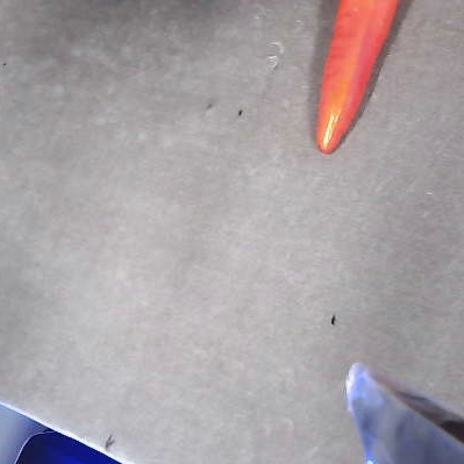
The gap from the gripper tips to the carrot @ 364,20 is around 30.8 centimetres.
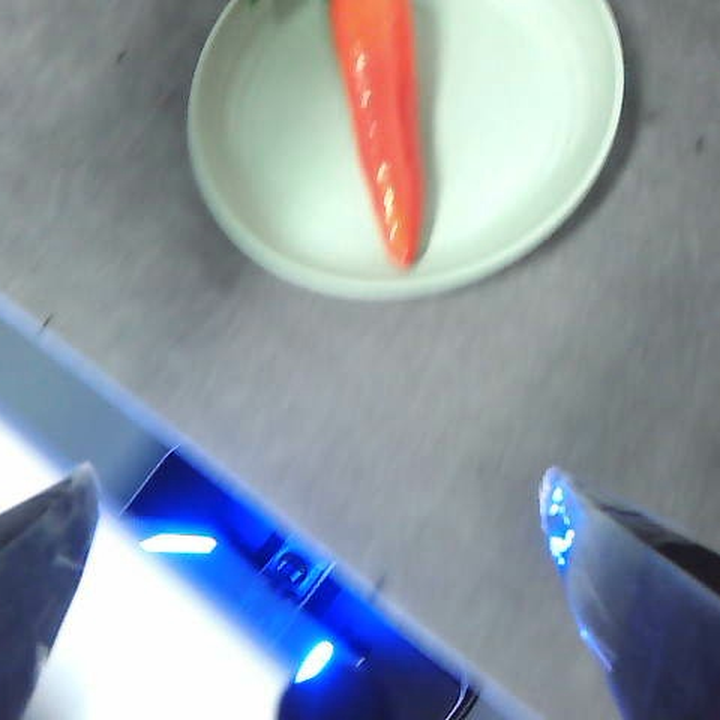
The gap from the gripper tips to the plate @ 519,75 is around 26.2 centimetres.
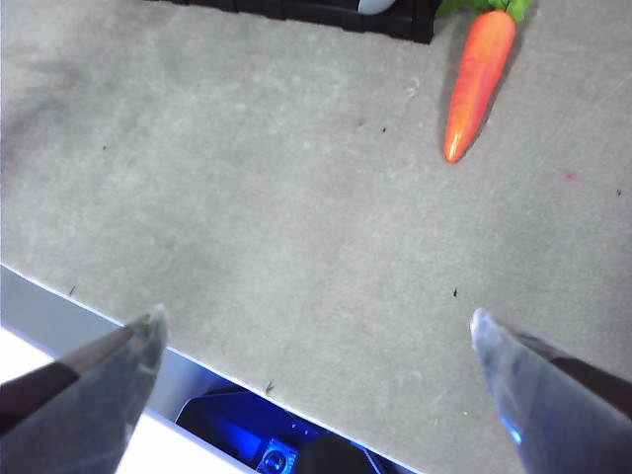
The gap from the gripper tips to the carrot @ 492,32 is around 34.8 centimetres.
